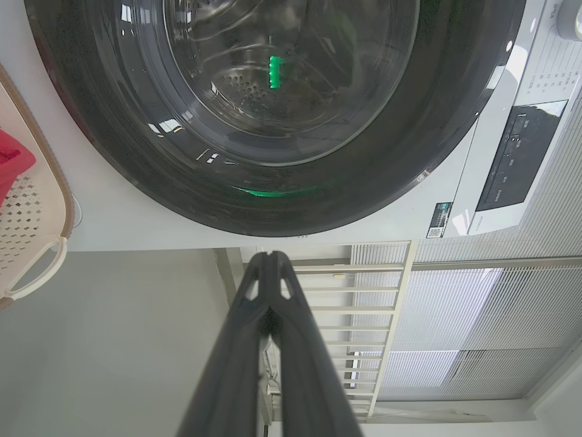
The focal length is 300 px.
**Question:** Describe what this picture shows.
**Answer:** A gripper points toward a white front-loading washing machine with a dark round door, with a beige basket holding something red on one side and a pale railing in the background.

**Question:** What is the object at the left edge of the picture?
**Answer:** A beige plastic basket

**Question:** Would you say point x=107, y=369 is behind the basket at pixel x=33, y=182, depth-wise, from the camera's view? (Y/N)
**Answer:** Y

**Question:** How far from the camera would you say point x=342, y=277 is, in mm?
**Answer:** 1938

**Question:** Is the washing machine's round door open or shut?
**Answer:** The washing machine's door is shut.

